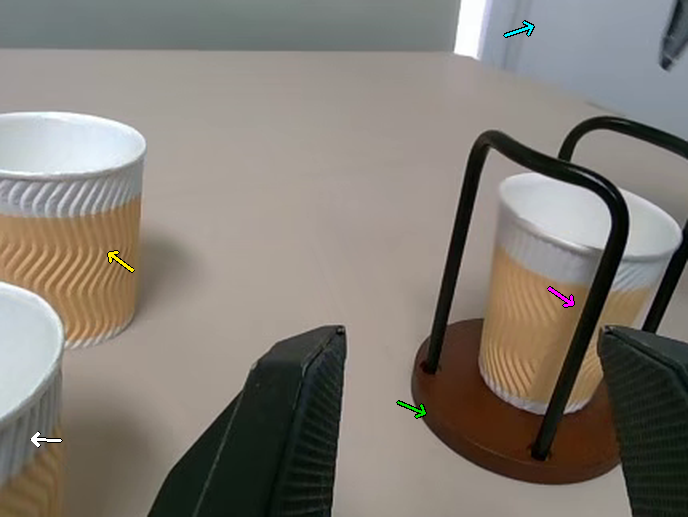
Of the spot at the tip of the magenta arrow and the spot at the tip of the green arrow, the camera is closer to the spot at the tip of the magenta arrow.
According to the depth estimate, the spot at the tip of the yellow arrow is 26.7 cm from the camera.
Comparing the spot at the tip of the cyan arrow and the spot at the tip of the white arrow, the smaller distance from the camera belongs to the spot at the tip of the white arrow.
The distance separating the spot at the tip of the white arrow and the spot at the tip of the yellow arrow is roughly 13.6 cm.
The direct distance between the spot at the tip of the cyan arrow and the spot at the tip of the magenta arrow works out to 106.5 cm.
